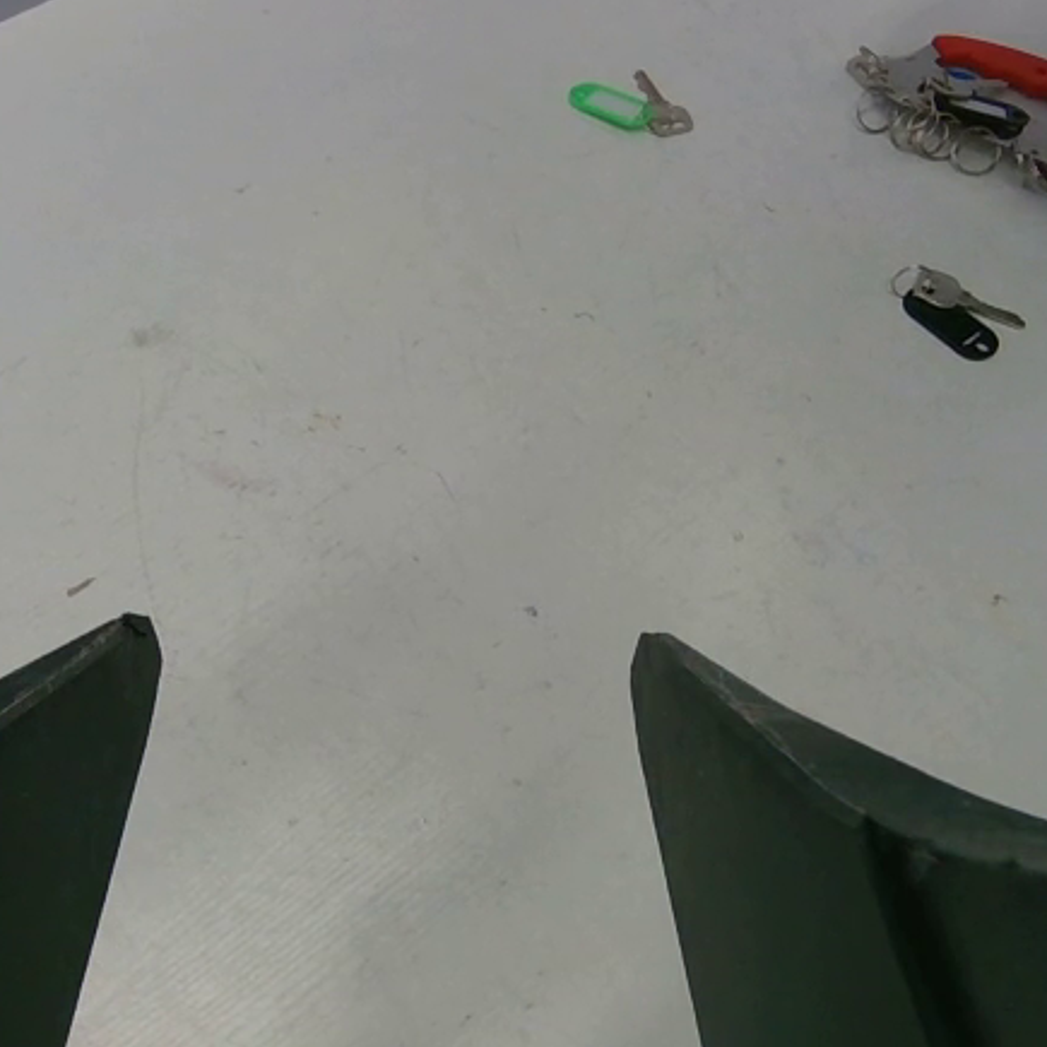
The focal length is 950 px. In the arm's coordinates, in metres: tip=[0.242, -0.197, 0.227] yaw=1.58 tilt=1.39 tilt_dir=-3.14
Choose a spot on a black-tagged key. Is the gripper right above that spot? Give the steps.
Black-tagged key: at (973, 342)
Going straight down, the gripper lands at: (411, 878)
Error right in the picture ≈ 0.258 m
Error up in the picture ≈ 0.236 m
Picture right, in the arm's axes = (cos(yaw), sin(yaw)) = (cos(1.58), sin(1.58)) = (-0.009, 1.000)
Picture up, in the arm's axes = (-sin(yaw), cos(yaw)) = (-1.000, -0.009)
Move = error right × picture right + error up × picture up = 0.258 × (-0.009, 1.000) + 0.236 × (-1.000, -0.009) = (-0.238, 0.256) m
New position = tip + move = (0.242, -0.197) + (-0.238, 0.256) = (0.004, 0.059) m
Distance to move = √((-0.238)² + 0.256²) = 0.350 m
Lined up (within 0.02 m)? 0.350 ≥ 0.02, so no
